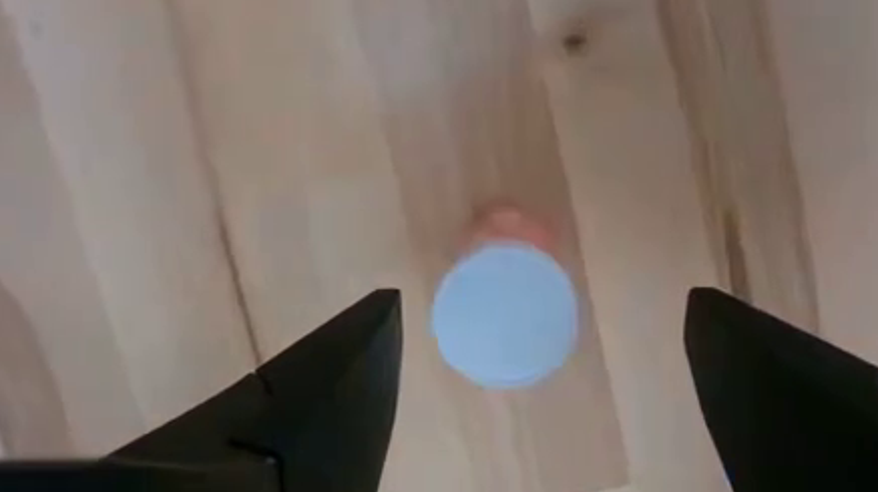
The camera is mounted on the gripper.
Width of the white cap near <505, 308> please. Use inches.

It measures about 1.1 inches.

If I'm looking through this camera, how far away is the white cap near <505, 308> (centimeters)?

Its depth is about 12.1 centimeters.

